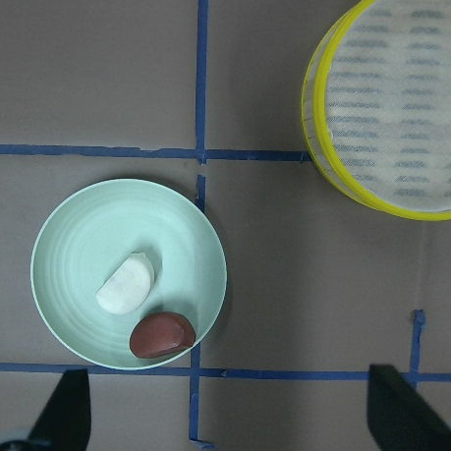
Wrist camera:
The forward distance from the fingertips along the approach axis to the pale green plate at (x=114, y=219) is 32.2 cm.
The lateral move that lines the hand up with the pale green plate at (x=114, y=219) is 9.5 cm to the left.
